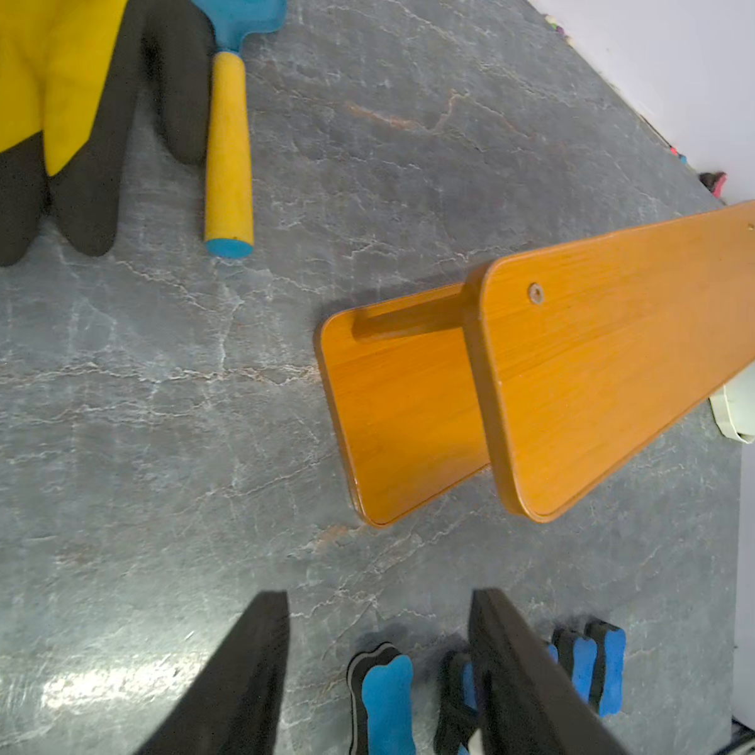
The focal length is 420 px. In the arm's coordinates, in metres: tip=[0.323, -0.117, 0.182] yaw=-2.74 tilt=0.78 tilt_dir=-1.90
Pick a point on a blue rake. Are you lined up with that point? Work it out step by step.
Blue rake: pixel (228, 144)
Spot straight below the gripper: (207, 495)
Gap right in the picture ≈ 0.001 m
Gap up in the picture ≈ 0.173 m
Picture right, in the arm's axes = (cos(yaw), sin(yaw)) = (cos(-2.74), sin(-2.74)) = (-0.920, -0.391)
Picture up, in the arm's axes = (-sin(yaw), cos(yaw)) = (0.391, -0.920)
Move = gap right × picture right + gap up × picture up = 0.001 × (-0.920, -0.391) + 0.173 × (0.391, -0.920) = (0.067, -0.160) m
New position = tip + move = (0.323, -0.117) + (0.067, -0.160) = (0.390, -0.277) m
Distance to move = √(0.067² + (-0.160)²) = 0.173 m
Lined up (within 0.02 m)? 0.173 ≥ 0.02, so no
